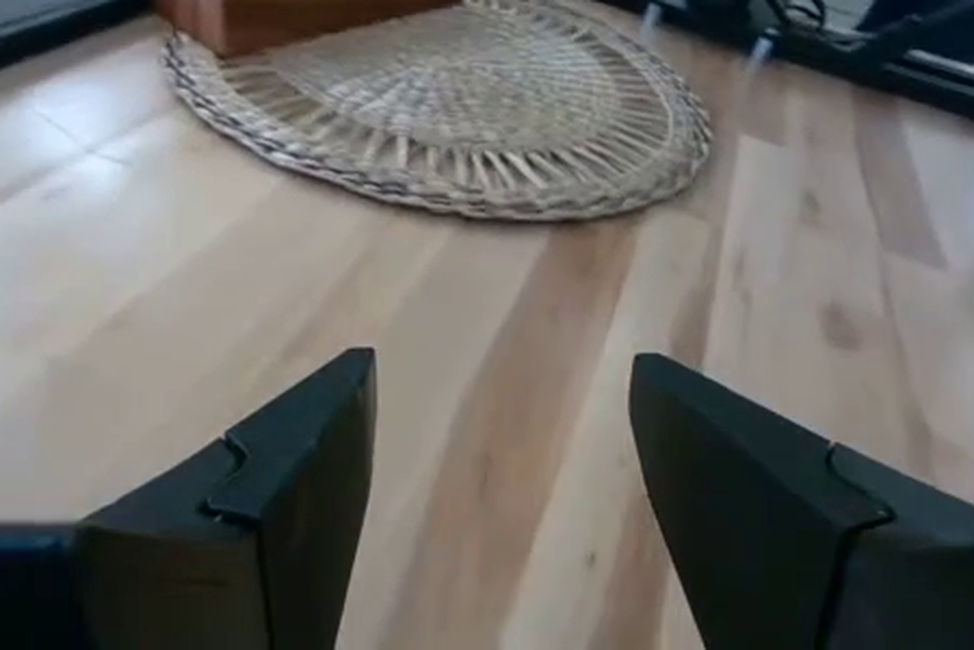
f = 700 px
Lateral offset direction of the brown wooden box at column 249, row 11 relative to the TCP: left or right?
left

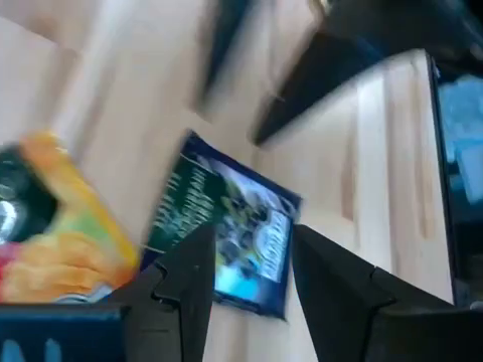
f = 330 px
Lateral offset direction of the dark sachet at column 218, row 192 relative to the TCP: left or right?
left

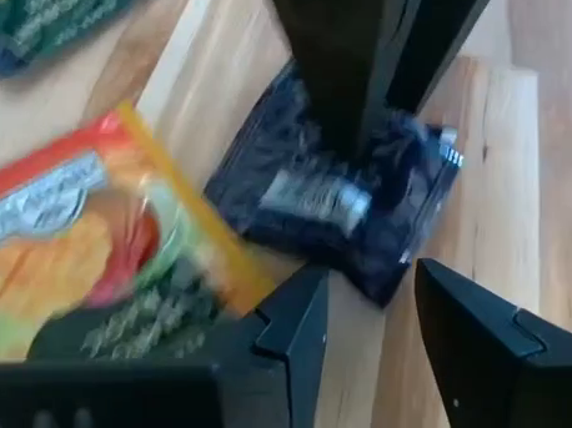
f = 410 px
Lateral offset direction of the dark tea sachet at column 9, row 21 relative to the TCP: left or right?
left

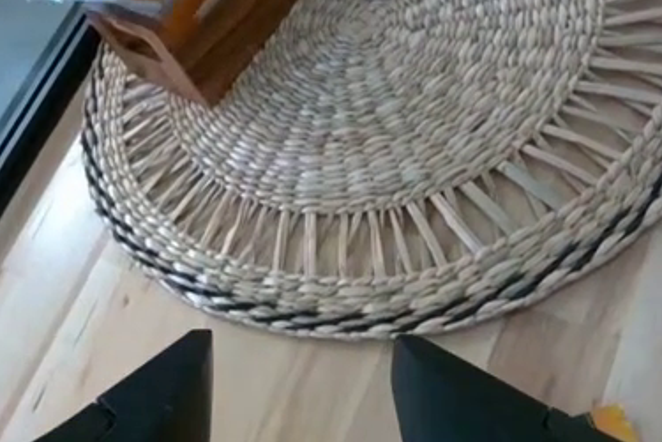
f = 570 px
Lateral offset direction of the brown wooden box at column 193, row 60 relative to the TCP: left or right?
left

